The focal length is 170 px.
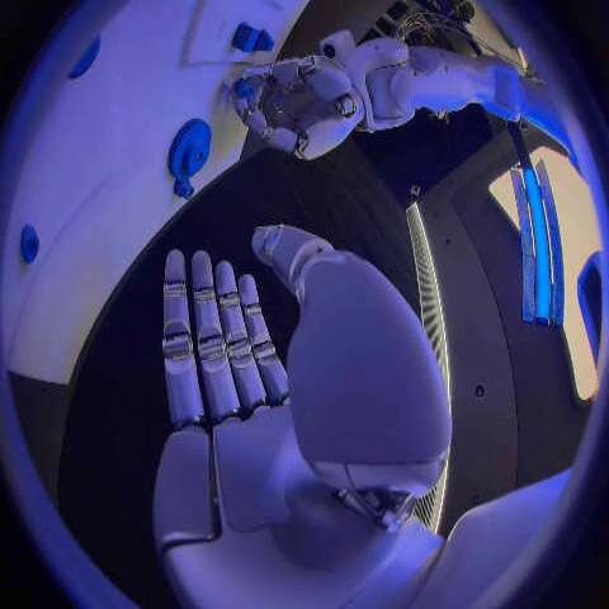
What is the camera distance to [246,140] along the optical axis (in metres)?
0.253

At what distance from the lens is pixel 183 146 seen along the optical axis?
4.60 inches

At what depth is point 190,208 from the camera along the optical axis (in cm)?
20.9

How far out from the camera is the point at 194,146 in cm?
12.7

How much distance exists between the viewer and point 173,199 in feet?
0.542

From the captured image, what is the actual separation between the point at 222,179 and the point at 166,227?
130 millimetres

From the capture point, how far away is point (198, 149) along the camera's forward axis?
0.133 m

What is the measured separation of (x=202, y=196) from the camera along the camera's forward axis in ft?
0.741

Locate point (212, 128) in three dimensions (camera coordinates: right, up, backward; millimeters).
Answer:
(-105, 171, -149)

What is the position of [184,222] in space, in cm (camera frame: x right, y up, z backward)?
(-16.1, 9.3, -20.0)

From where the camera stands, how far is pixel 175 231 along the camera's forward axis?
18.9 centimetres

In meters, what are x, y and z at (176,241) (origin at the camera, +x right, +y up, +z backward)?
(-0.164, 0.068, -0.190)

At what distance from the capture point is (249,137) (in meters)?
0.255
